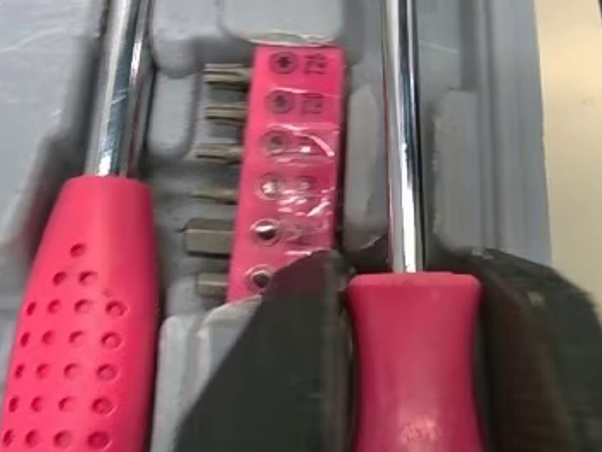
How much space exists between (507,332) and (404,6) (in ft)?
0.192

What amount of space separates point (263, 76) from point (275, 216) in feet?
0.085

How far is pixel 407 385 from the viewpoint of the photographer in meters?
0.080

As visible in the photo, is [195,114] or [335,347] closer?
[335,347]

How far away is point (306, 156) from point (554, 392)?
0.196ft

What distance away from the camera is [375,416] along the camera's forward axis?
0.080 metres

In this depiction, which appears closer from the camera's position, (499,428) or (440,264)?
(499,428)

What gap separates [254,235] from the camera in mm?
108

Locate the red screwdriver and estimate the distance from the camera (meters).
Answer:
(395, 137), 0.106 meters

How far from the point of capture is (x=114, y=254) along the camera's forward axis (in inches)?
4.17

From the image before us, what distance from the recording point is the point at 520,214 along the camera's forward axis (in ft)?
0.354

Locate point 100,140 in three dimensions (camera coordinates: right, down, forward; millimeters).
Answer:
(-34, -14, 117)

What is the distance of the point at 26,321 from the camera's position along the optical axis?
10.4 cm

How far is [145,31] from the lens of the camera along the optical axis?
0.124 m

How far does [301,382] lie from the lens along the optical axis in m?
0.068

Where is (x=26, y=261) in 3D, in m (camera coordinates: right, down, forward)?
(-0.044, 0.006, 0.112)

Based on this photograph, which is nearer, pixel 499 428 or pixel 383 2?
pixel 499 428

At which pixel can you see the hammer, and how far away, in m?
(112, 225), 0.108 m
